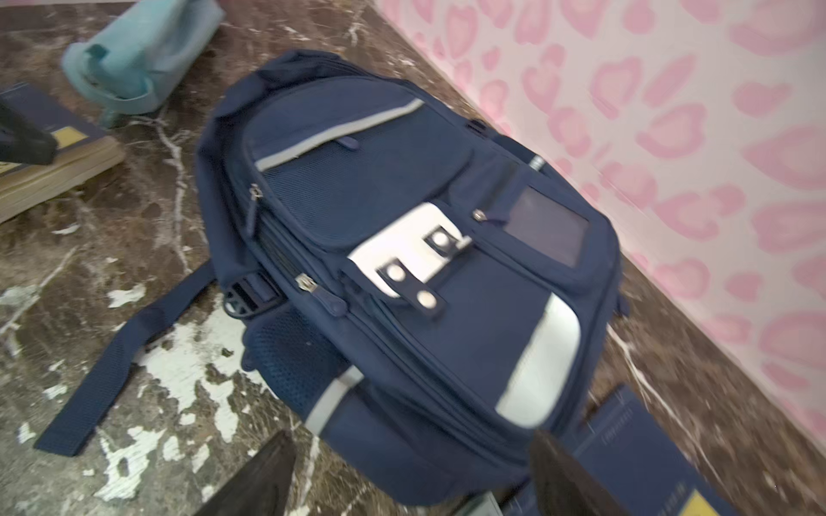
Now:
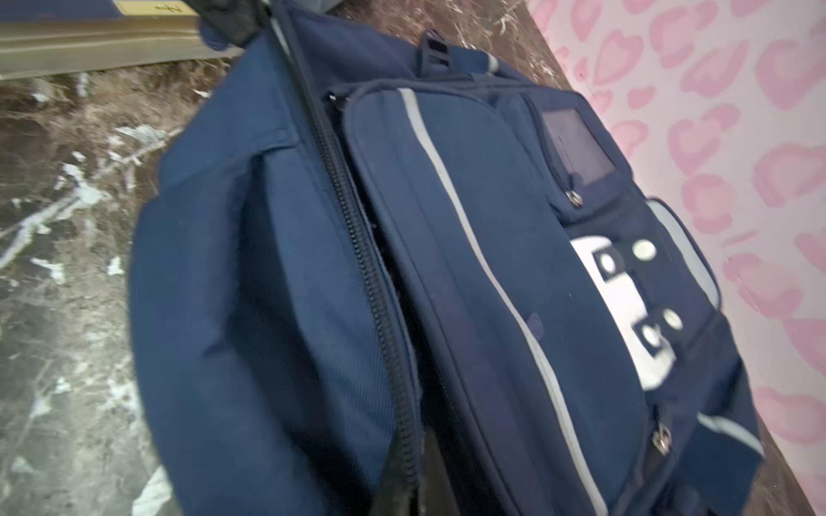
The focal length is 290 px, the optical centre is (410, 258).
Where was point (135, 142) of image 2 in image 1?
[7, 308]
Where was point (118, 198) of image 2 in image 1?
[7, 369]
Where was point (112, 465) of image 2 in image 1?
out of view
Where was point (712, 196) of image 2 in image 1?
[571, 124]
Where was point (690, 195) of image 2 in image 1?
[556, 129]
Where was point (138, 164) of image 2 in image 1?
[17, 327]
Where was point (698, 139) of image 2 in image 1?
[545, 81]
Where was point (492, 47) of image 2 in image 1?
[348, 61]
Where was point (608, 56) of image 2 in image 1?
[454, 30]
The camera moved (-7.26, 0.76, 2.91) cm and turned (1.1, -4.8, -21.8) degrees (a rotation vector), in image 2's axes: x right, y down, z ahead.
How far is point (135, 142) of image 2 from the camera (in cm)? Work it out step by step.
In image 1: (7, 308)
Lens distortion: small
Without the rotation = (7, 308) rotated by (-1.1, 4.8, 21.8) degrees = (79, 175)
Shift in x = 79 - 135 = -56 px
Pixels from centre = 79 - 410 = -331 px
Depth = (focal length · move right - pixels from centre · move ahead) / shift = (290 · (-7.26) - (-331) · 2.91) / (-56) = (-2105.4 - (-963.21)) / (-56) = -1142.19 / (-56) = 20.4 cm
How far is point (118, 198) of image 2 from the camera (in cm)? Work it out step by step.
In image 1: (7, 369)
Lens distortion: small
Without the rotation = (7, 369) rotated by (-1.1, 4.8, 21.8) degrees = (59, 226)
Shift in x = 59 - 118 = -59 px
Pixels from centre = 59 - 410 = -351 px
Depth = (focal length · move right - pixels from centre · move ahead) / shift = (290 · (-7.26) - (-351) · 2.91) / (-59) = (-2105.4 - (-1021.41)) / (-59) = -1083.99 / (-59) = 18.4 cm
